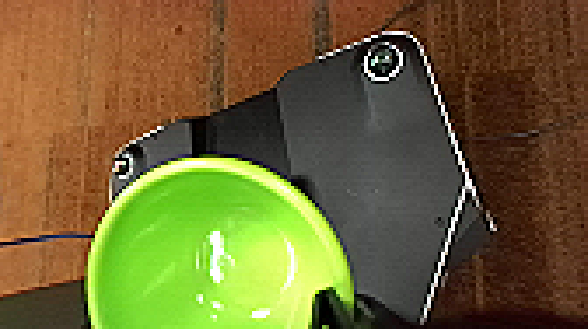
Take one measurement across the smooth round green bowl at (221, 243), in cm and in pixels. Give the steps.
Real span ≈ 11.1 cm
Opposite edges: (92, 243), (337, 243)
Apparent span = 337 - 92 = 245 px
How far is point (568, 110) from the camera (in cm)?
57.8
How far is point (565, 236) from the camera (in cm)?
57.1
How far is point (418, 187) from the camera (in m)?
0.41
